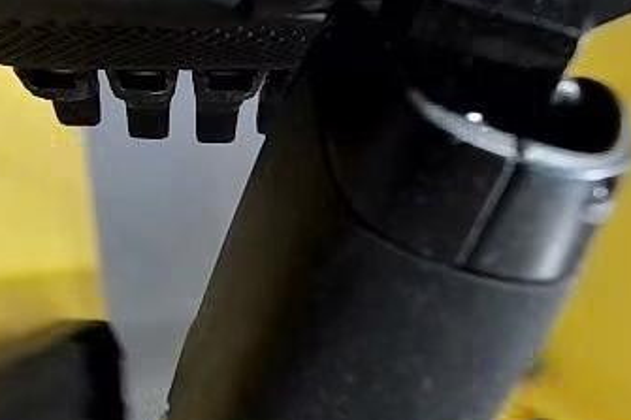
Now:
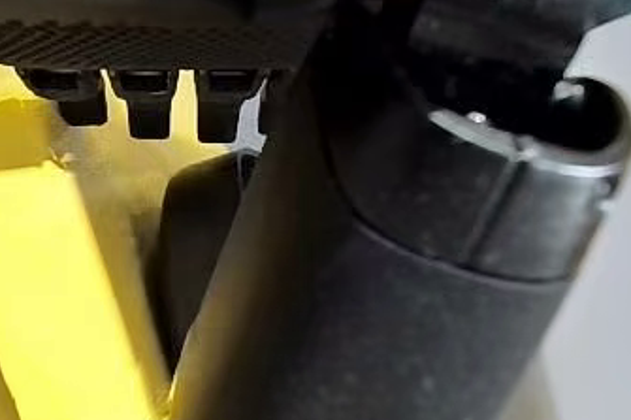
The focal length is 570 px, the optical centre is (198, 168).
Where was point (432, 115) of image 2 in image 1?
on the gripper
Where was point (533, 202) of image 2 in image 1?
on the gripper
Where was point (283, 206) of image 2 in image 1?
on the gripper
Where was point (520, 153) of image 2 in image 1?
on the gripper
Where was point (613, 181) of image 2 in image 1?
on the gripper
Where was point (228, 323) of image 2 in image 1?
on the gripper
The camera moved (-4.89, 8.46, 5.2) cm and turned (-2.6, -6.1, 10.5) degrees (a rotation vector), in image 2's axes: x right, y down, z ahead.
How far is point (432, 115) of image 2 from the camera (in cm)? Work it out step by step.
In image 1: it moves with the camera, so can't triangulate
Depth ≈ 5.6 cm
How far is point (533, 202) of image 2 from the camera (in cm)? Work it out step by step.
In image 1: it moves with the camera, so can't triangulate
Depth ≈ 5.5 cm
